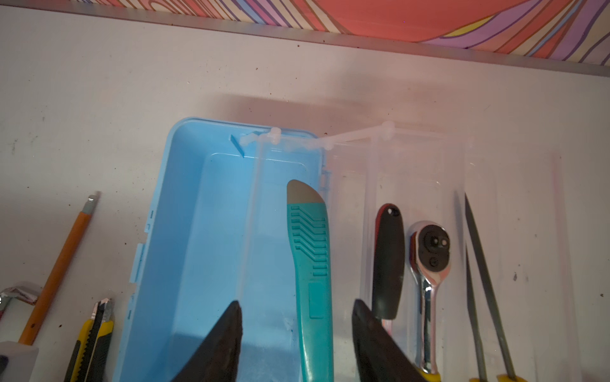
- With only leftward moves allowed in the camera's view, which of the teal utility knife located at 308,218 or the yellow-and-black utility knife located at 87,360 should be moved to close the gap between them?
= the teal utility knife
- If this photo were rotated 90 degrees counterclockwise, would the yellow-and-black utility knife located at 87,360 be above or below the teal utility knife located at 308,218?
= below
